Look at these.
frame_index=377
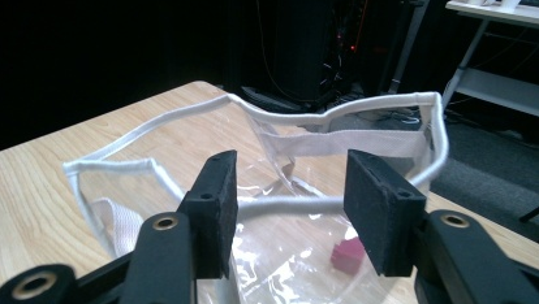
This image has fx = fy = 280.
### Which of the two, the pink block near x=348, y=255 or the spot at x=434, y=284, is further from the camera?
The pink block near x=348, y=255

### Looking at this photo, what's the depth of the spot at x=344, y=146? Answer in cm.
28.0 cm

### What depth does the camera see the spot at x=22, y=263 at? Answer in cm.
30.1 cm

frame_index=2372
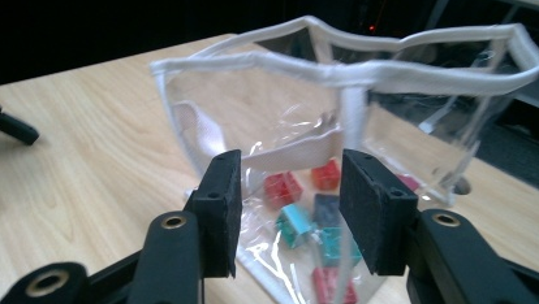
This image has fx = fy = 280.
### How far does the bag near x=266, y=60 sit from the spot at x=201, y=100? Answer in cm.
8.2 cm

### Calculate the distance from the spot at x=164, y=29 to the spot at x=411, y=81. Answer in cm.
145.4 cm

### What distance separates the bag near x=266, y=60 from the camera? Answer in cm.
18.0 cm

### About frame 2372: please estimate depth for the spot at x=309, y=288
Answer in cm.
25.3 cm

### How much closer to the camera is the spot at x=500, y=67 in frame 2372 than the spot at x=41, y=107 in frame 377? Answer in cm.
86.5 cm

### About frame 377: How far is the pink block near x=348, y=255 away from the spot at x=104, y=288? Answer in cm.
27.7 cm

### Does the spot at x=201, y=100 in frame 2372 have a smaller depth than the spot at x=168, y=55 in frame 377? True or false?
True

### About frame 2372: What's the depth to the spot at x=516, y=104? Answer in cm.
170.7 cm

